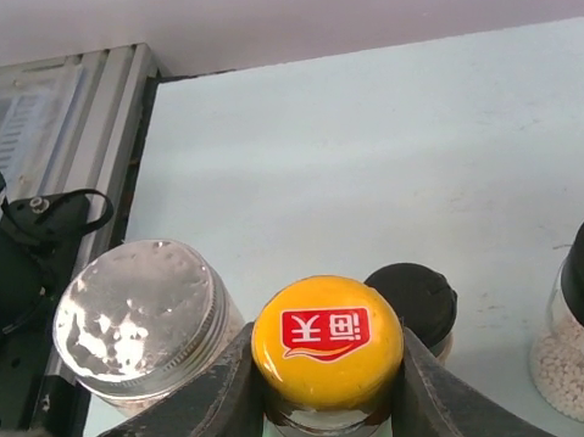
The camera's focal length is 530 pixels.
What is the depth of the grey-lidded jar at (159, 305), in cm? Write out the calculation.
Actual span ≈ 5.5 cm
Edge pixels: (75, 376), (208, 265)
Apparent span = √((208 - 75)² + (376 - 265)²) = 173 px
Distance from the camera = focal length × actual span / apparent span = 530 × 5.5 / 173 = 16.8 cm
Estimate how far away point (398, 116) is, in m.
0.428
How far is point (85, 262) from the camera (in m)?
0.387
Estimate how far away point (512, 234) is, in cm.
34.9
